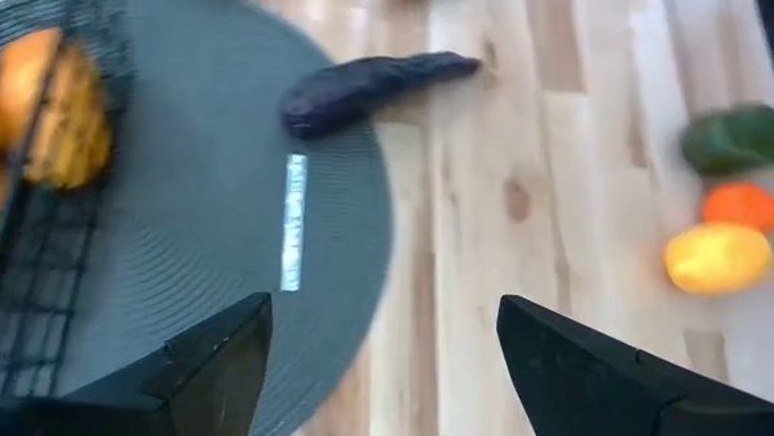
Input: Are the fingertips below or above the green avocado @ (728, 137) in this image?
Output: below
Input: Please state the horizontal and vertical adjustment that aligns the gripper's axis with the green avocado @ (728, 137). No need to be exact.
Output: 255 millimeters to the right / 22 millimeters up
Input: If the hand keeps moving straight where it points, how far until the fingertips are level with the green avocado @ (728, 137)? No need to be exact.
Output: 213 millimeters
